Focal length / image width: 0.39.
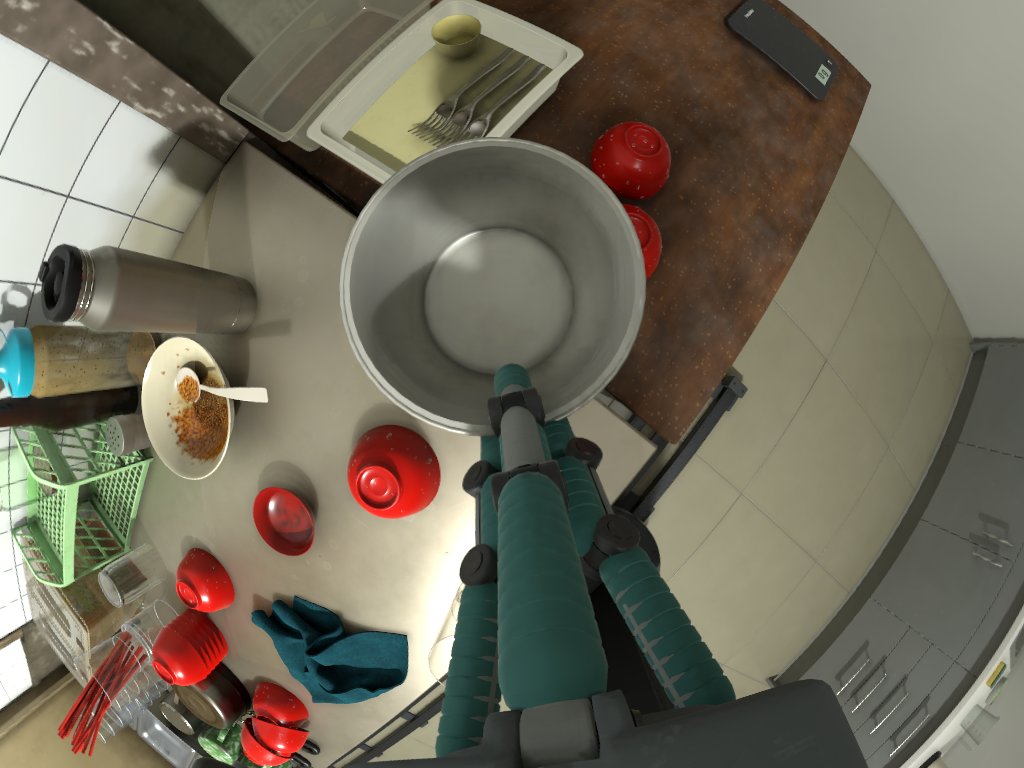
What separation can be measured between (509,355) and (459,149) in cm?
12.1

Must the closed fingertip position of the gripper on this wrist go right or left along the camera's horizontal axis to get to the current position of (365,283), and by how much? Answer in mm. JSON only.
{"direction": "left", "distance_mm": 71}

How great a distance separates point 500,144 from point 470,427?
0.126 m

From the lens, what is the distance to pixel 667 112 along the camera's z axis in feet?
1.514

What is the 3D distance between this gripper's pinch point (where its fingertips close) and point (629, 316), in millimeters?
64

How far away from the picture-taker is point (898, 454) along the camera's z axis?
47.88 inches

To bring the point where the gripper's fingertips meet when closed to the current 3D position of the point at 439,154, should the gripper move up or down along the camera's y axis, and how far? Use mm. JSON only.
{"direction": "up", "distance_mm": 117}

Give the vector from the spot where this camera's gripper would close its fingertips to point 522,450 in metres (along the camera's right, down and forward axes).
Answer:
(-0.001, 0.004, -0.064)

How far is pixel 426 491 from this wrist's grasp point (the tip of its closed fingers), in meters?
0.256

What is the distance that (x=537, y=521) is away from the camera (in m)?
0.075

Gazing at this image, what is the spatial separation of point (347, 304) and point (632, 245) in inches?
4.96

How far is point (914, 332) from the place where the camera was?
1.173 metres

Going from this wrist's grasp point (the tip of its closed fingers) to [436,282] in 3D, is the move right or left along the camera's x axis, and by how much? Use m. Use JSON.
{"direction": "left", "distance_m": 0.049}

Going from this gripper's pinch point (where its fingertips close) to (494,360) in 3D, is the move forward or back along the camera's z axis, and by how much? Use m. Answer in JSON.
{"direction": "forward", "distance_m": 0.063}

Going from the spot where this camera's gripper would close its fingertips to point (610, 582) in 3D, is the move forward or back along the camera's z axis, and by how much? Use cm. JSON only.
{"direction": "back", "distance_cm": 6.9}

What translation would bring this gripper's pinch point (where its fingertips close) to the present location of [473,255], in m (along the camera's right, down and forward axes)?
(-0.027, -0.092, 0.059)

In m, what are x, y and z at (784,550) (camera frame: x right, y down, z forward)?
(1.079, 0.660, 1.252)

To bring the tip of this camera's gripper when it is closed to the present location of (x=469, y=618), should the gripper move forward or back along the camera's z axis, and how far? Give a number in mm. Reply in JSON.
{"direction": "back", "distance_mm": 73}

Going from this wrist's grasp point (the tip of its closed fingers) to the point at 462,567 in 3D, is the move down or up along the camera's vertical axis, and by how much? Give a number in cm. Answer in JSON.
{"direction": "down", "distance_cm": 4.4}

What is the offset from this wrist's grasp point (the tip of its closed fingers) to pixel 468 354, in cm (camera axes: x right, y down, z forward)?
(-3.0, -3.2, 6.3)
